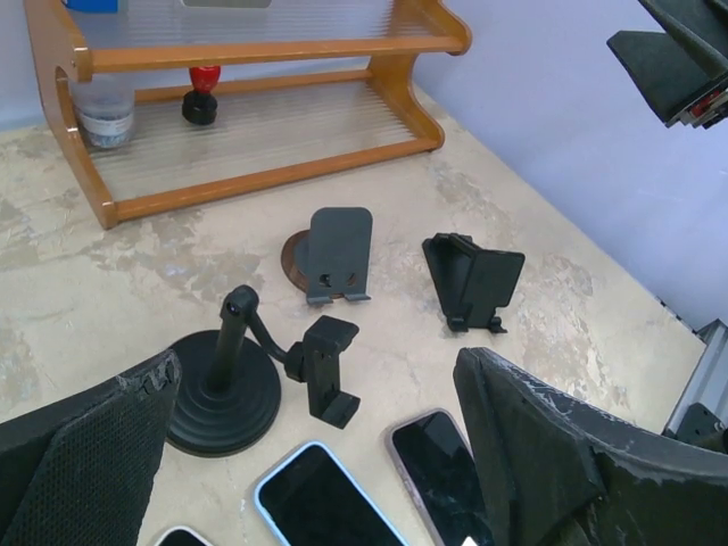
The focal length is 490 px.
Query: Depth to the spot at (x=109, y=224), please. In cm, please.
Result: 46.8 centimeters.
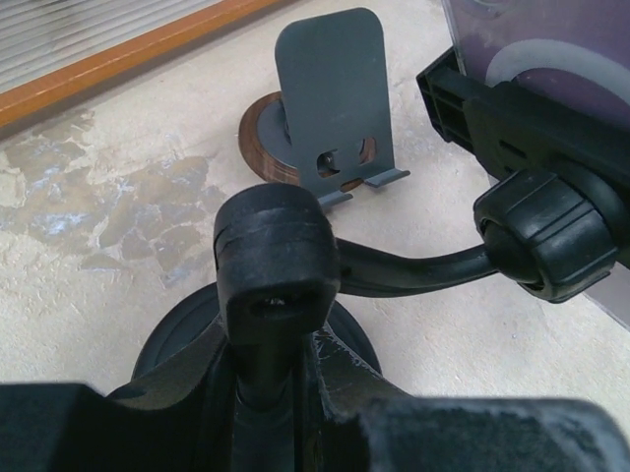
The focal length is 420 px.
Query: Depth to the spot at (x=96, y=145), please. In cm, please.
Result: 25.5 centimeters.
